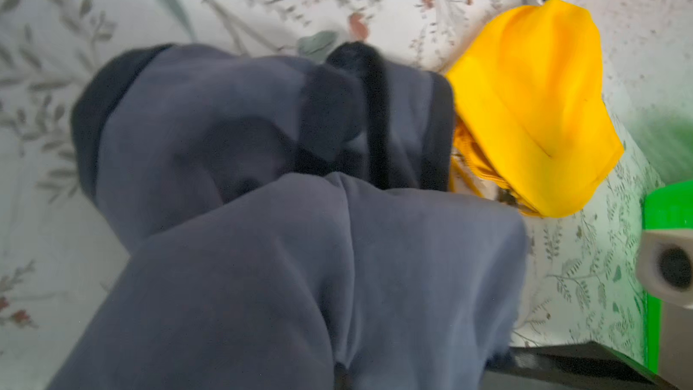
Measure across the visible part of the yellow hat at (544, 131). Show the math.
Actual size ≈ 16.8 cm
Opposite edges: (509, 10), (568, 214)
Size in pixels = √((568 - 509)² + (214 - 10)²) = 212 px
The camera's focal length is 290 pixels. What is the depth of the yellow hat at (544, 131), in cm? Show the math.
Depth = focal length · actual size / size in pixels = 290 · 16.8 / 212 = 23.0 cm
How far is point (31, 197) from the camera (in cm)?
9.5
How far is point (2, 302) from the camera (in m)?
0.090
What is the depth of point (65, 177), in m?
0.099
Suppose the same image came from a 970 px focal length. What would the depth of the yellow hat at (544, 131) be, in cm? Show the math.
Depth = focal length · actual size / size in pixels = 970 · 16.8 / 212 = 76.9 cm
